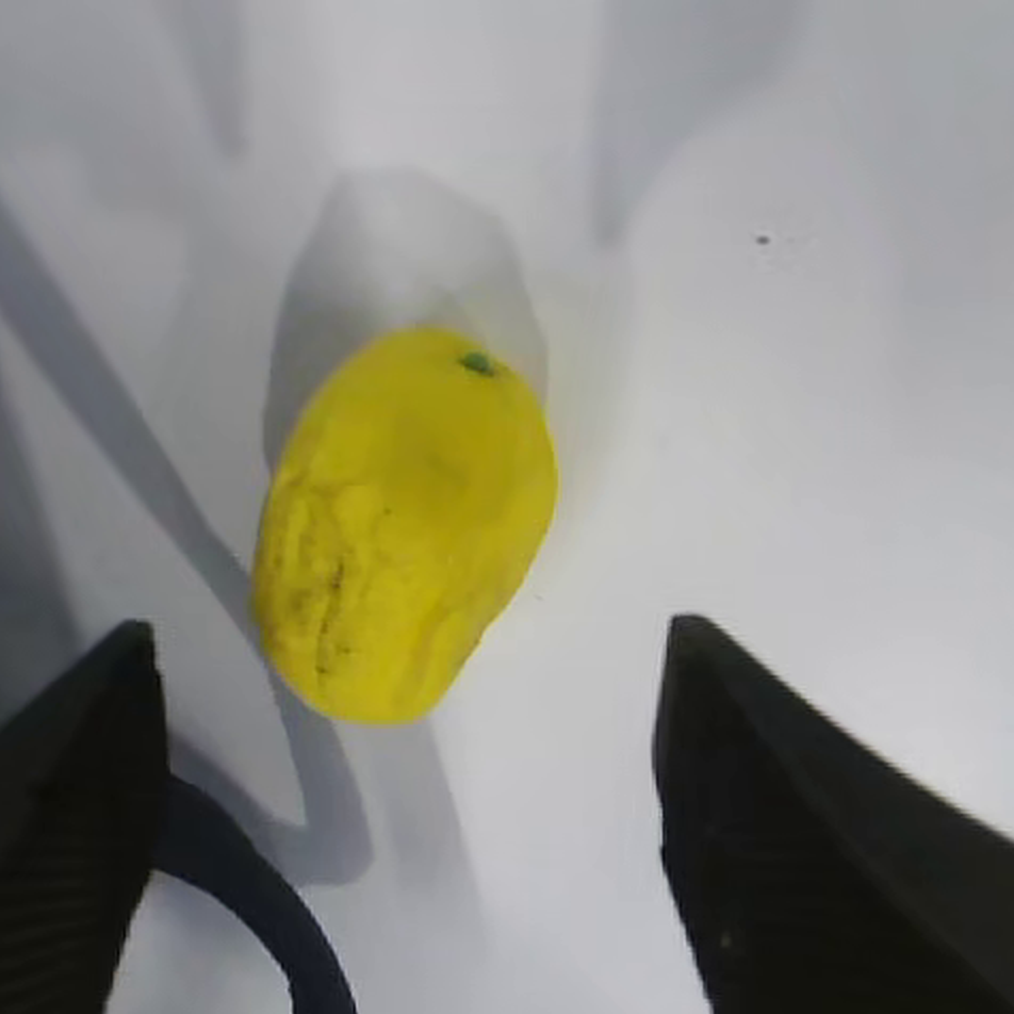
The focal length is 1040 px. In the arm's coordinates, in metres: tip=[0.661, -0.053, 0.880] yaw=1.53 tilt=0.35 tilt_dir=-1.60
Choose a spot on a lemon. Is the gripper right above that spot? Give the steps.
Lemon: pixel (405, 518)
Going straight down, the gripper lands at: (503, 512)
Offset right in the image ~ -0.014 m
Offset up in the image ~ -0.001 m
Image right, in the arm's axes = (cos(yaw), sin(yaw)) = (cos(1.53), sin(1.53)) = (0.041, 0.999)
Image up, in the arm's axes = (-sin(yaw), cos(yaw)) = (-0.999, 0.041)
Move = offset right * image right + offset up * image up = -0.014 * (0.041, 0.999) + (-0.001) * (-0.999, 0.041) = (0.000, -0.014) m
New position = tip + move = (0.661, -0.053) + (0.000, -0.014) = (0.661, -0.067) m
Length of the move = sqrt(0.000**2 + (-0.014)**2) = 0.014 m
Lined up (within 0.02 m)? 0.014 < 0.02, so yes
